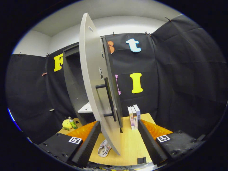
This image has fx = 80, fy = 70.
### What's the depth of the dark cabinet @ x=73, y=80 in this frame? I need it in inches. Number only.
26.0

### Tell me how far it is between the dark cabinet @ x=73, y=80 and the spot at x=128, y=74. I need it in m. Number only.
0.690

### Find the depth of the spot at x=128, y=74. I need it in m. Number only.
1.015

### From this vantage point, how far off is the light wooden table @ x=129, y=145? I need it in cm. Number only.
42.3

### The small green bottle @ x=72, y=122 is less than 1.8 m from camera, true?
yes

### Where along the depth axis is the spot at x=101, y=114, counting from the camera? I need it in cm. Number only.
19.5

